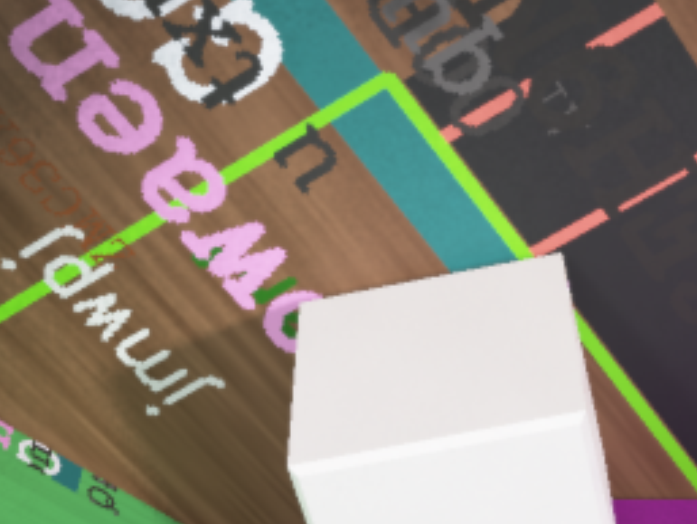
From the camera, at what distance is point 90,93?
0.665 feet

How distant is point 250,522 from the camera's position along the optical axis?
0.784ft

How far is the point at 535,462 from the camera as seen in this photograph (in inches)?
7.43

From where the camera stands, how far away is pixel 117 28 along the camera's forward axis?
19.8cm

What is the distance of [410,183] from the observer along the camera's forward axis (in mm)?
208
